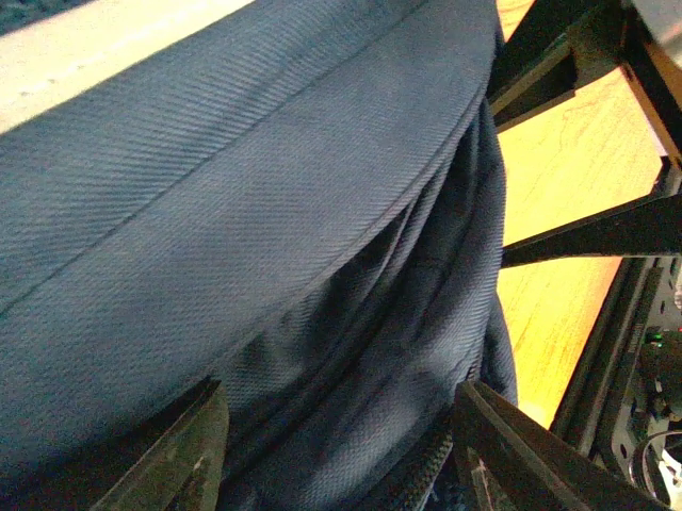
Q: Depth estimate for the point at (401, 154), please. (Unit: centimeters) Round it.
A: 10 centimeters, roughly.
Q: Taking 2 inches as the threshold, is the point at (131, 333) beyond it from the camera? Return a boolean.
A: True
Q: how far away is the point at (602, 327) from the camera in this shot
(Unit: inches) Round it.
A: Around 12 inches.
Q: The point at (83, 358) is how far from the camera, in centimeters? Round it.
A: That's 7 centimeters.
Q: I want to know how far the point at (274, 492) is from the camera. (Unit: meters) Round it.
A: Close to 0.09 meters.
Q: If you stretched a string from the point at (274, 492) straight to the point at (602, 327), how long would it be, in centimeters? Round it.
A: 29 centimeters
